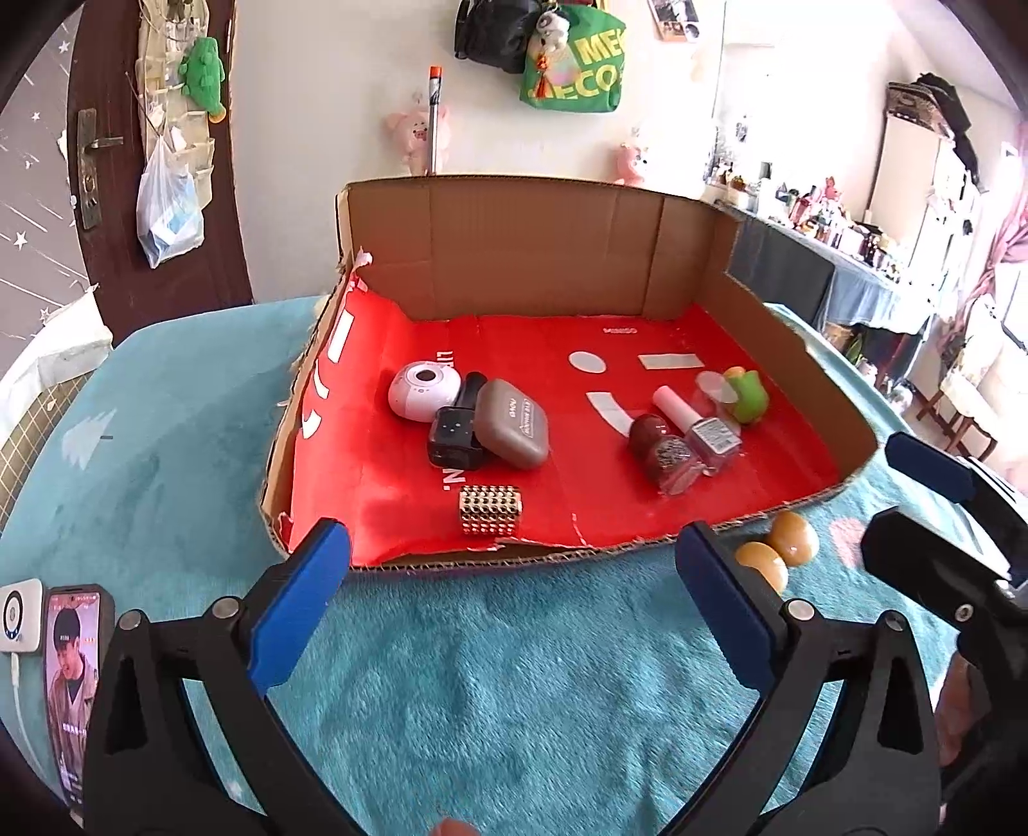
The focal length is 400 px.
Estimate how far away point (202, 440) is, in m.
0.233
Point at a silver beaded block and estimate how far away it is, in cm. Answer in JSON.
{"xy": [491, 509], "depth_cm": 19.1}
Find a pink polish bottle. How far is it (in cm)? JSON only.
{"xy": [703, 431], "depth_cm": 24.9}
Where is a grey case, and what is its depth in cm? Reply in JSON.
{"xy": [514, 422], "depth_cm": 22.6}
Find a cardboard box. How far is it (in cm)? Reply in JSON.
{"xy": [532, 256], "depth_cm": 34.3}
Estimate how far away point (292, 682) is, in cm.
13.1
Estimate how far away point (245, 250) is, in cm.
114.9
